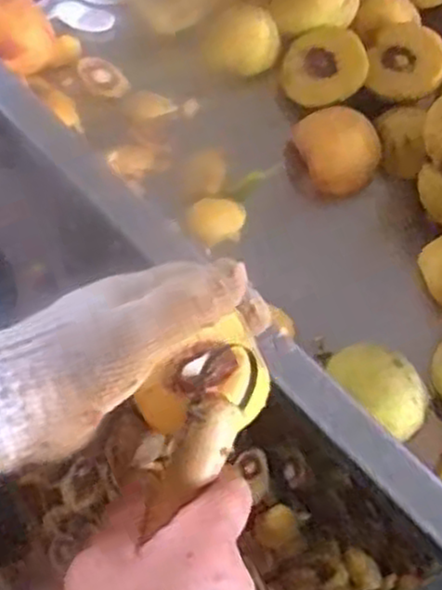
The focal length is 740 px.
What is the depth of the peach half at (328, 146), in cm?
50.2
